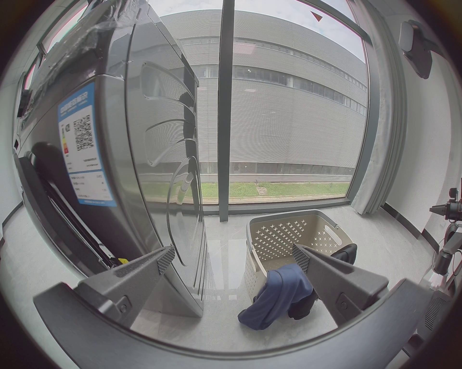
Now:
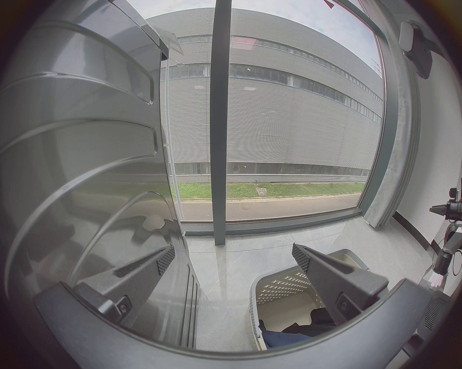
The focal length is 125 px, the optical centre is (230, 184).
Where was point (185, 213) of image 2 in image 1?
hidden
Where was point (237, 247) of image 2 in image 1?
[238, 222]
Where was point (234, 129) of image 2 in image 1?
[236, 130]
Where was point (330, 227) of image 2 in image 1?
hidden
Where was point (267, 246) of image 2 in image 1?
hidden
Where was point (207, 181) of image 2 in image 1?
[214, 168]
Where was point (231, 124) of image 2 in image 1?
[233, 124]
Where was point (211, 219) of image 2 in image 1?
[216, 202]
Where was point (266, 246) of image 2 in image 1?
hidden
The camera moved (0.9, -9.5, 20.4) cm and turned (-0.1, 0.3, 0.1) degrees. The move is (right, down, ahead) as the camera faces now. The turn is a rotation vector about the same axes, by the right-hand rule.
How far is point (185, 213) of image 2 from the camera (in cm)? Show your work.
Same point in image 1: hidden, so can't triangulate
Depth ≈ 78.0 cm
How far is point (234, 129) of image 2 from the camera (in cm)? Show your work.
Same point in image 1: (236, 130)
Lens distortion: small
Without the rotation = (236, 130) rotated by (0.1, -0.3, -0.1) degrees = (235, 130)
Parallax in x = 235 − 234 = 1 px, too small to triangulate
Depth ≈ 60.3 cm
